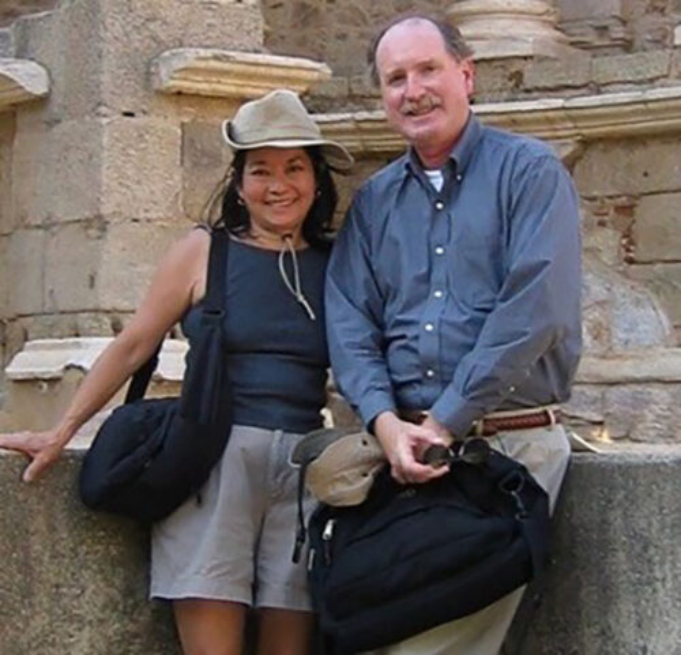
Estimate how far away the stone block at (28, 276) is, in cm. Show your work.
Edge pixels: (25, 229), (23, 314)
True size ~ 28.7 cm
Size in pixels = sqrt((25 - 23)**2 + (314 - 229)**2) = 85 px
Focal length ~ 2300 px
Depth = focal length * true size / size in pixels = 2300 * 28.7 / 85 = 776.6 cm
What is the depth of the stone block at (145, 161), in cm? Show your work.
Edge pixels: (140, 117), (140, 219)
True size ~ 32.8 cm
Size in pixels = 219 - 117 = 102 px
Depth = focal length * true size / size in pixels = 2300 * 32.8 / 102 = 739.6 cm
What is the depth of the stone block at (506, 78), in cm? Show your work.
Edge pixels: (475, 63), (531, 63)
True size ~ 25.5 cm
Size in pixels = 531 - 475 = 56 px
Depth = focal length * true size / size in pixels = 2300 * 25.5 / 56 = 1047.3 cm
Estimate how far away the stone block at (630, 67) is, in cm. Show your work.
Edge pixels: (591, 73), (680, 62)
True size ~ 39.3 cm
Size in pixels = sqrt((680 - 591)**2 + (73 - 62)**2) = 90 px
Depth = focal length * true size / size in pixels = 2300 * 39.3 / 90 = 1004.3 cm
